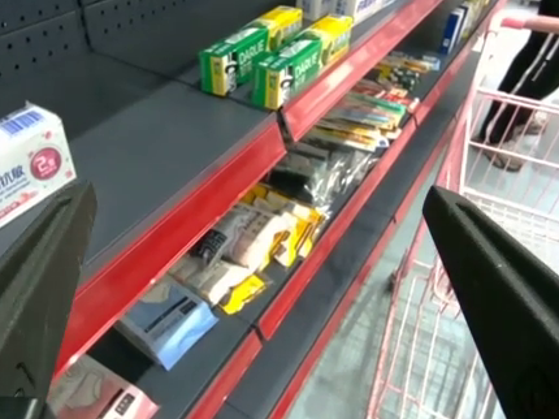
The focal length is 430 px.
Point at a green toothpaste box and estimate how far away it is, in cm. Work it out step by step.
Location: (287, 68)
Edge pixels: (272, 53), (301, 89)
Span in the image = √((301 - 272)² + (89 - 53)²) = 46 px
Physical span ≈ 5.0 cm
Distance from the camera = focal length · physical span / span in the image = 430 · 5.0 / 46 = 46.7 cm
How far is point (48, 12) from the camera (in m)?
0.536
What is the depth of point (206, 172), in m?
0.383
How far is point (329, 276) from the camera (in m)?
1.281
